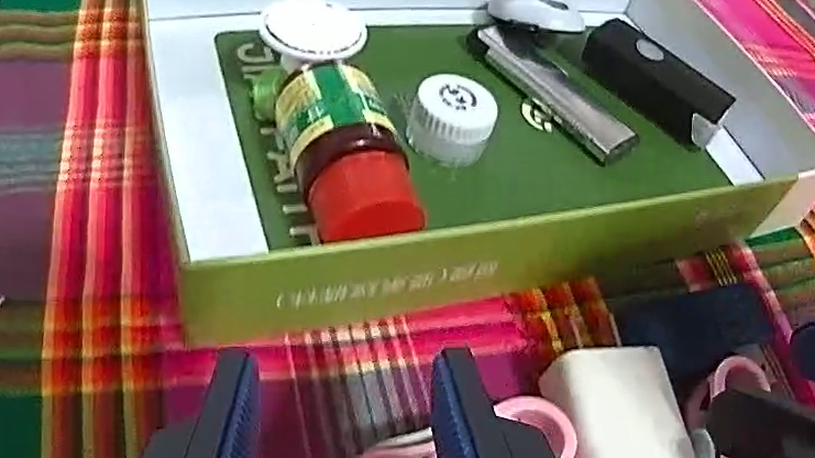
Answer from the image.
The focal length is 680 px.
[request] If an object at the centre and the green box at (240, 287) were listed from left to right, would the green box at (240, 287) be listed after or before the centre object?
[reply] before
[request] Set down on a tray, which would leave more free space on it, the green box at (240, 287) or the white lid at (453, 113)?
[reply] the white lid
[request] To photograph it on a seamless paper sweep, which of the green box at (240, 287) or the white lid would need the shorter sheet?
[reply] the white lid
